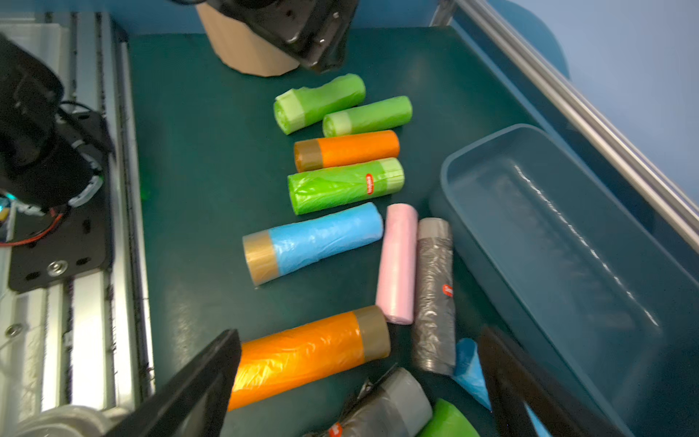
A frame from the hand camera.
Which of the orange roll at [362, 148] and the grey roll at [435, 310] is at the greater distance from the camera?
the orange roll
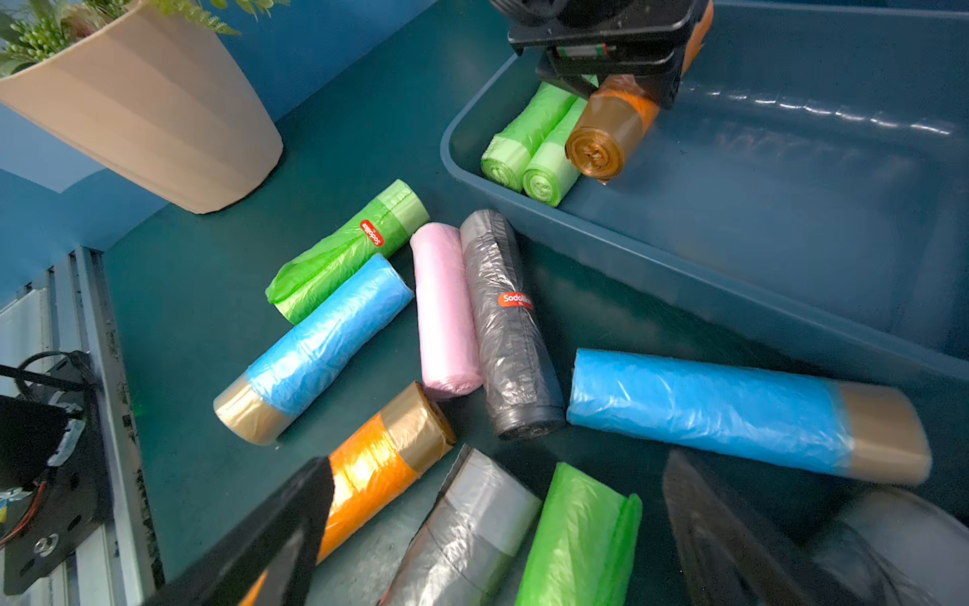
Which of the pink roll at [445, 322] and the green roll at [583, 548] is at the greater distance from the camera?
the pink roll
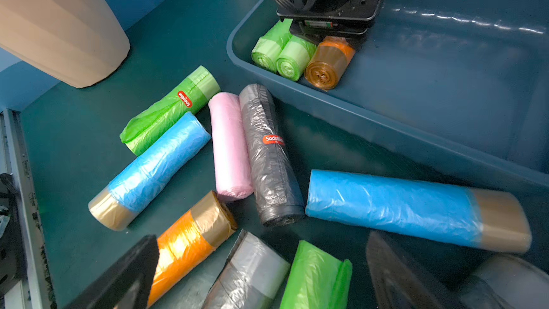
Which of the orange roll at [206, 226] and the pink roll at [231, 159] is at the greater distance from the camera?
the pink roll
